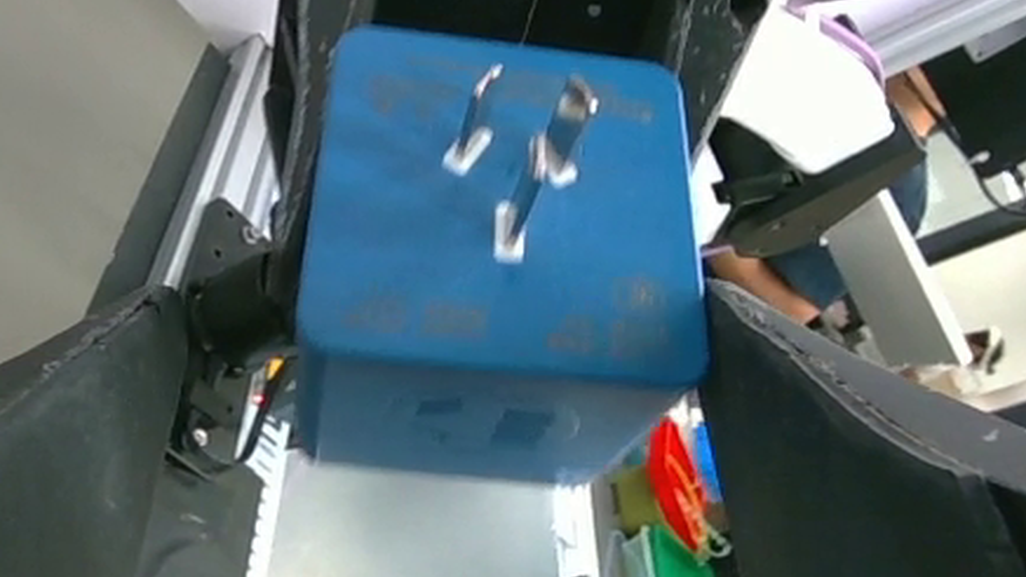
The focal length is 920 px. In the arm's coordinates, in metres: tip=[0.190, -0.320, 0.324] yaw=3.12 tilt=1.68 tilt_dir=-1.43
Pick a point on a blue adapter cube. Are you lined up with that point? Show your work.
Blue adapter cube: pixel (459, 353)
Going straight down, the gripper lands at: (433, 302)
Gap right in the picture ~ -0.008 m (measured parallel to the ground, though from here the point appears right of the landing spot)
Gap up in the picture ~ -0.021 m
Picture right, in the arm's axes = (cos(yaw), sin(yaw)) = (cos(3.12), sin(3.12)) = (-1.000, 0.022)
Picture up, in the arm's axes = (-sin(yaw), cos(yaw)) = (-0.022, -1.000)
Move = gap right * picture right + gap up * picture up = -0.008 * (-1.000, 0.022) + (-0.021) * (-0.022, -1.000) = (0.008, 0.021) m
Target = tip + move = (0.190, -0.320) + (0.008, 0.021) = (0.198, -0.299) m
Length of the move = sqrt(0.008**2 + 0.021**2) = 0.022 m
Lined up (within 0.02 m)? 0.022 >= 0.02, so no
